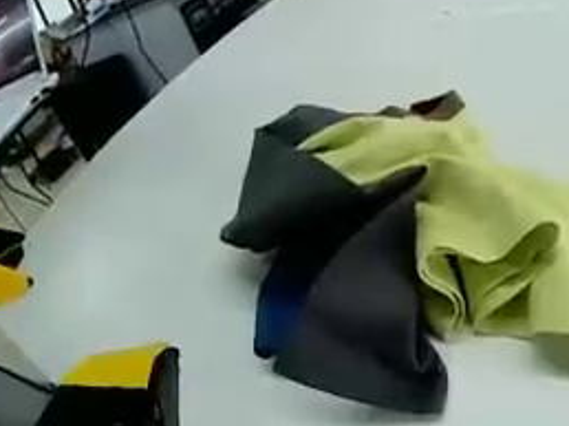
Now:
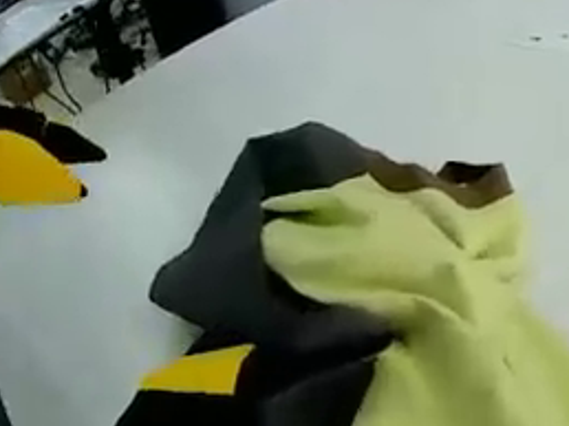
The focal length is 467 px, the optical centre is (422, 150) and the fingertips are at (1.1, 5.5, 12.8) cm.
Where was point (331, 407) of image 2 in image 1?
[398, 234]
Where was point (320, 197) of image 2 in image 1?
[339, 126]
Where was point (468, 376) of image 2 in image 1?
[478, 187]
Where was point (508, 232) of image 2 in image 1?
[470, 132]
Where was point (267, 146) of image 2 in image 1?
[274, 128]
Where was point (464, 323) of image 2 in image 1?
[463, 160]
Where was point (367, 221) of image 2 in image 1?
[378, 126]
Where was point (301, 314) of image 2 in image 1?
[356, 190]
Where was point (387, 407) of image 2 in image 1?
[434, 228]
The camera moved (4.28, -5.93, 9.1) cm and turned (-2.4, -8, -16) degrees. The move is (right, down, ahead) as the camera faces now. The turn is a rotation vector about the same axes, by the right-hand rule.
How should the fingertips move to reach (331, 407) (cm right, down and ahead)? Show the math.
In image 1: (398, 234)
Lens distortion: too large to triangulate
Depth ≈ 14.7 cm
Right of the camera ≈ -3.2 cm
Down from the camera ≈ 9.2 cm
Offset = (right, down, depth) - fingertips = (-3.2, 9.2, 14.7) - (1.1, 5.5, 12.8) = (-4.3, 3.7, 1.9) cm
Between the fingers? no
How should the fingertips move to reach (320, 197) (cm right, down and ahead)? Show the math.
In image 1: (339, 126)
Lens distortion: small
Corrected for the turn = (339, 126) rotated by (2.4, 8, 16) degrees = (416, 94)
Parallax in y = 94 - 197 = -103 px
Pixels from centre = 94 - 150 = -56 px
Depth = (focal length × move down - pixels from centre × move ahead) / parallax = (467 × (-5.93) - (-56) × 9.1) / (-103) = (-2769.31 - (-509.6)) / (-103) = -2259.71 / (-103) = 21.9 cm
Right of the camera = (x - centre x) × depth / focal length = (320 - 422) × 21.9 / 467 = -4.8 cm
Down from the camera = (y - centre y) × depth / focal length = (197 - 150) × 21.9 / 467 = 2.2 cm
Offset = (right, down, depth) - fingertips = (-4.8, 2.2, 21.9) - (1.1, 5.5, 12.8) = (-5.9, -3.3, 9.1) cm
Between the fingers? no
